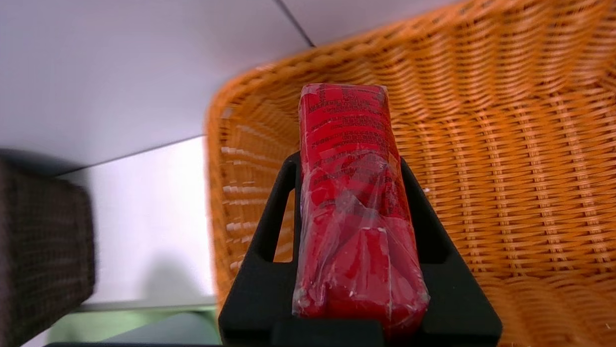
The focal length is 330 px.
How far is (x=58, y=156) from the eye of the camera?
35.1cm

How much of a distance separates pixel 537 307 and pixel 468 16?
0.548ft

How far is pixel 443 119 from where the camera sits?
0.811 ft

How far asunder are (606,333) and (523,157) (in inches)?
4.42

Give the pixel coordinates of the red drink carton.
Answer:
[352,193]

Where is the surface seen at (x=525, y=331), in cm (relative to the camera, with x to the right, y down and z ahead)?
(11.4, 8.3, 16.6)

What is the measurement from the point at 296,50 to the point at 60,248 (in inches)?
12.25

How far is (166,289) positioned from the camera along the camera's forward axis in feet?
1.100

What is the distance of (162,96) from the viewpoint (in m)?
0.253

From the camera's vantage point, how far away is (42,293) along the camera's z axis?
0.301m

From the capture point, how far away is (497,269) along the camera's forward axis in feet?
0.713

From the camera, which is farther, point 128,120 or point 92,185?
point 92,185

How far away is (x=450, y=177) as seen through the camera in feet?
0.781

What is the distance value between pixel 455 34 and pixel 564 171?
0.120 metres

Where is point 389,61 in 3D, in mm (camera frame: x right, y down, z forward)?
(51, -70, 202)

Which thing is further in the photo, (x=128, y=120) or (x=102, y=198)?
(x=102, y=198)

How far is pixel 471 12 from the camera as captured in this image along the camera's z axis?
0.173m

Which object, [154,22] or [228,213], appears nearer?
[154,22]
